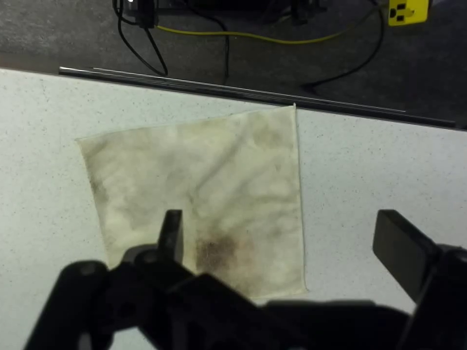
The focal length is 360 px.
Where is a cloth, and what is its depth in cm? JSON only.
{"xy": [212, 168], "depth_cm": 48.7}
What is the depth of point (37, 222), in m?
0.516
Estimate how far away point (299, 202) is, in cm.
50.4
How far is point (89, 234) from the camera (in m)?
0.521
